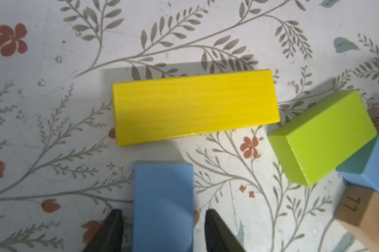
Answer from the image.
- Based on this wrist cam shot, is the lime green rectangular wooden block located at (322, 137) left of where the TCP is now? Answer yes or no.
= no
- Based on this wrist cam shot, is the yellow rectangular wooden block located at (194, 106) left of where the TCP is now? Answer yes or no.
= no
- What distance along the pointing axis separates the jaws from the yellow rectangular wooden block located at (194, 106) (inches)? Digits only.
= 1.1
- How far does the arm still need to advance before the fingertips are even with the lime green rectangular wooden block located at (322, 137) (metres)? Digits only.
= 0.030
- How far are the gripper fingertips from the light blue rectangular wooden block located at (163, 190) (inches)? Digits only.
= 0.6
